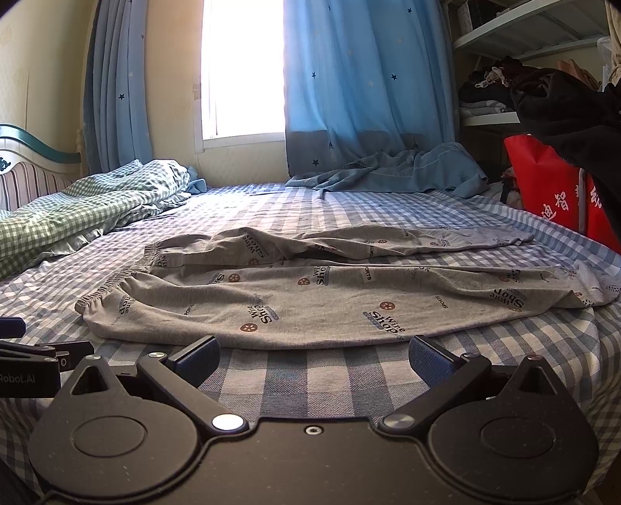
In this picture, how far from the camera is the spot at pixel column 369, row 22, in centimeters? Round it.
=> 122 centimeters.
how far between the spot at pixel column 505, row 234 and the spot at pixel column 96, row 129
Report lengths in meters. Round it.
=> 1.95 meters.
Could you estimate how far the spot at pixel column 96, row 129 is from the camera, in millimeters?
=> 1247 millimeters.
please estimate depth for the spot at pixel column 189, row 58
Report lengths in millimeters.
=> 1310 millimeters.
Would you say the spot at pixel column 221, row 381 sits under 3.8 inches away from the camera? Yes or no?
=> No.
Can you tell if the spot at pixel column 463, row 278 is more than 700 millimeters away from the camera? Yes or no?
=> No.
